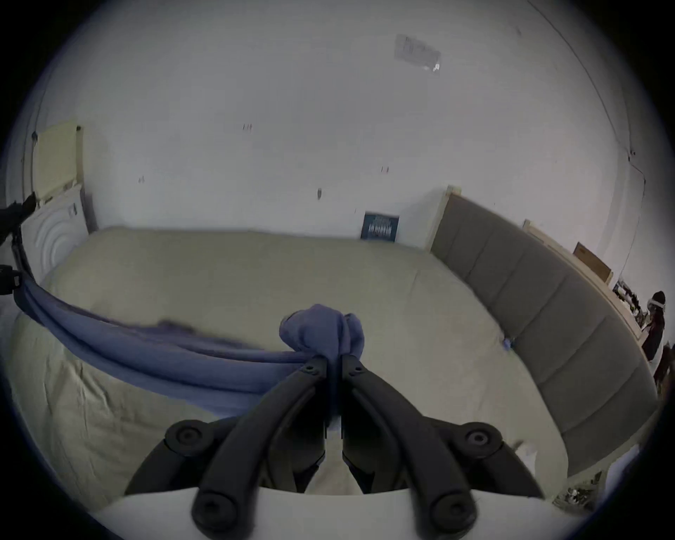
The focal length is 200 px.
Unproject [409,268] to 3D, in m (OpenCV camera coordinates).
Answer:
(0.271, -0.009, 0.722)

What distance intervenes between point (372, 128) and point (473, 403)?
964mm

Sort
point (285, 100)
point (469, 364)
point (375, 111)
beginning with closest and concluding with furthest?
point (469, 364), point (285, 100), point (375, 111)

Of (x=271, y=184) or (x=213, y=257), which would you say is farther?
(x=271, y=184)

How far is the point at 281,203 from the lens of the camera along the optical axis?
32.95 inches

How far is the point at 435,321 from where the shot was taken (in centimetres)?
48.2

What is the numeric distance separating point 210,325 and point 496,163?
1.429 metres

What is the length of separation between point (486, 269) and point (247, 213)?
3.254 feet

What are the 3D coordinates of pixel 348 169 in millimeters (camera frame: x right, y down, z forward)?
(48, -433, 786)

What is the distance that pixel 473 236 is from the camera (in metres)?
0.635

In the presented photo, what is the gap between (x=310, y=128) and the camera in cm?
67.3

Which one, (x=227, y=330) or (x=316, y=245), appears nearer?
(x=227, y=330)

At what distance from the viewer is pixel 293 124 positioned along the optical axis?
0.657 meters

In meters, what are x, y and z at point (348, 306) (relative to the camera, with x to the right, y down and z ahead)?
(0.028, 0.092, 0.509)

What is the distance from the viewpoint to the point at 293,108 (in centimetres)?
61.4

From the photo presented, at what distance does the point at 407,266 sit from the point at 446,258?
0.214 meters

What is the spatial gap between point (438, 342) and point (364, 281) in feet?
0.937

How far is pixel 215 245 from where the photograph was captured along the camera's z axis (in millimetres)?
680

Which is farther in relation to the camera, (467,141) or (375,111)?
(467,141)

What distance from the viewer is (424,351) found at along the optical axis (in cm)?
40.2

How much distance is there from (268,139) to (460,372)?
3.276 feet

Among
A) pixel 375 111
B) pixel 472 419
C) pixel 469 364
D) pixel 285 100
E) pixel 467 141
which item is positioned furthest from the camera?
pixel 467 141

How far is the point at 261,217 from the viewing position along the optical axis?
85.9 centimetres
